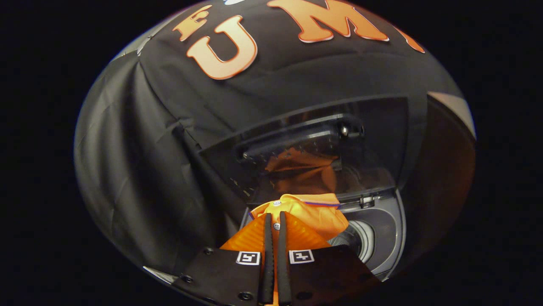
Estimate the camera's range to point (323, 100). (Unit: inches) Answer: 17.7 inches.
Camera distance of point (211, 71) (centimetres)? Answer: 43.1 centimetres.
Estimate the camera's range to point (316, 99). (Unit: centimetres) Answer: 45.3 centimetres.
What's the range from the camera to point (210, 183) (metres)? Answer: 0.727 metres.
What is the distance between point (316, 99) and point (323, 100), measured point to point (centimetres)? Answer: 2.7 centimetres.
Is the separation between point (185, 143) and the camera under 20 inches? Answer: No.
